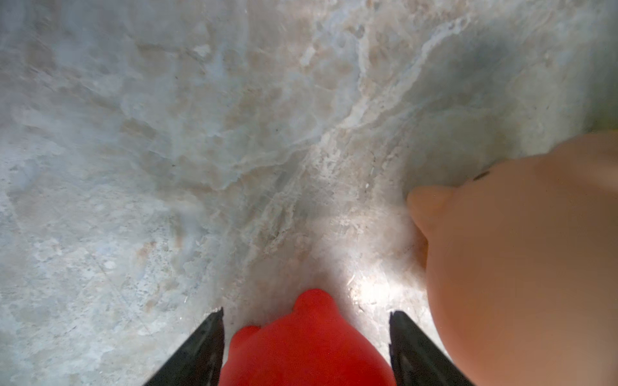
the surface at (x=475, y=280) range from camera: 89 millimetres
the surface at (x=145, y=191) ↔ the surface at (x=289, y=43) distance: 108 millimetres
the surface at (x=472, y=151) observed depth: 139 millimetres
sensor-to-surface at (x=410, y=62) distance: 124 millimetres
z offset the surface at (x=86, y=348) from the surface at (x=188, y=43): 25 millimetres
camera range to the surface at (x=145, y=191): 119 millimetres
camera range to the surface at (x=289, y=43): 114 millimetres
